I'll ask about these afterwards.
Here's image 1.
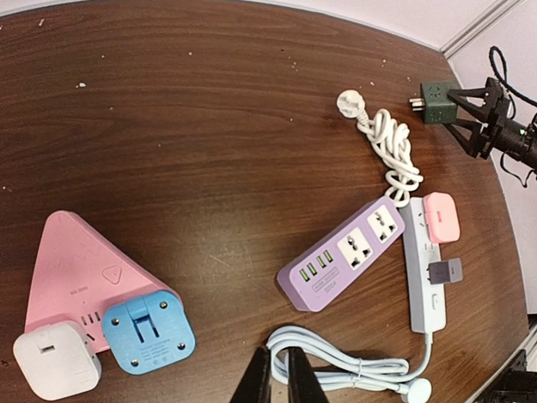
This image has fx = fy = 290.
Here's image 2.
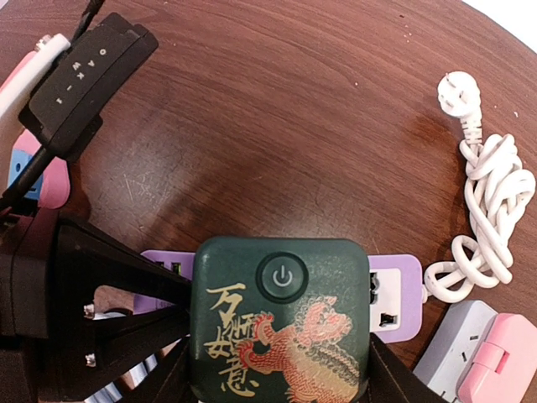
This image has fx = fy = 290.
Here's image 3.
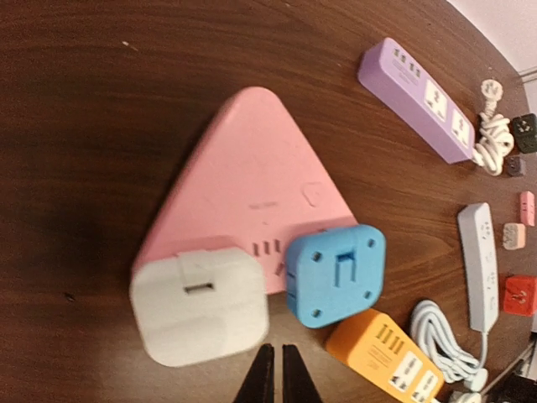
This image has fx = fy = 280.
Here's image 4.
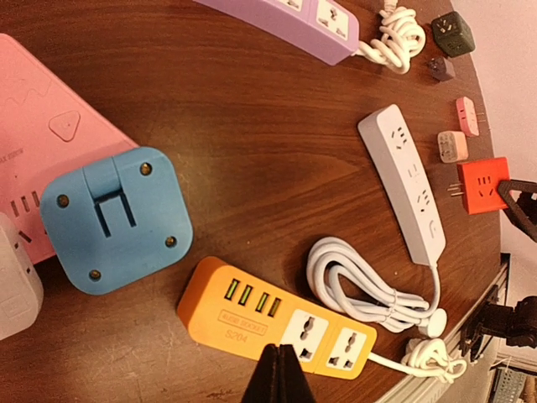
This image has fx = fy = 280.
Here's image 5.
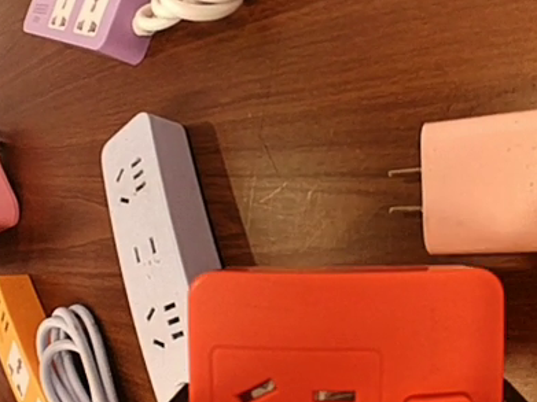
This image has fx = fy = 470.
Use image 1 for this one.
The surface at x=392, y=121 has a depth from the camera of 34.6 cm.
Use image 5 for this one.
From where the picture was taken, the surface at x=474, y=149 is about 12.3 cm away.
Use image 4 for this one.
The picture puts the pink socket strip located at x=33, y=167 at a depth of 9.6 cm.
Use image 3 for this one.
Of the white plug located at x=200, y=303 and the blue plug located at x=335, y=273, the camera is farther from the blue plug.
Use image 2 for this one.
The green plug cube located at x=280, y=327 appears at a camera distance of 7.6 cm.
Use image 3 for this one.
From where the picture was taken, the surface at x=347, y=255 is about 16.4 cm away.
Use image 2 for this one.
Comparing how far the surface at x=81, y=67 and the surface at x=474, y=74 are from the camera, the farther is the surface at x=474, y=74.
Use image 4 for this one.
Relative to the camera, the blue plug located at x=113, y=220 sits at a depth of 10.9 cm.
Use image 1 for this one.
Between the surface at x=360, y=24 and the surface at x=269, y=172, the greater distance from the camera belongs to the surface at x=360, y=24.
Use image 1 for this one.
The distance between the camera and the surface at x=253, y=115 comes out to 32.7 cm.
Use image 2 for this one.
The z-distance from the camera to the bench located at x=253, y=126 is 19.4 cm.
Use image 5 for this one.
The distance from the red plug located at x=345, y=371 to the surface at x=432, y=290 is 2.1 cm.
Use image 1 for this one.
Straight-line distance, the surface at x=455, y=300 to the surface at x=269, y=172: 33.1 cm.
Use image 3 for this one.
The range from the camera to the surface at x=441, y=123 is 23.7 cm.
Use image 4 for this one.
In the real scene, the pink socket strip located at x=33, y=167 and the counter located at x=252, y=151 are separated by 13.9 cm, point to point.
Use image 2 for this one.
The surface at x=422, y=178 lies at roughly 18.6 cm from the camera.
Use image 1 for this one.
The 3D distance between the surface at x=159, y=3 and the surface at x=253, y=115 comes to 23.8 cm.
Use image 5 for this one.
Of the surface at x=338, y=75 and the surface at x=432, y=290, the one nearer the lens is the surface at x=432, y=290.
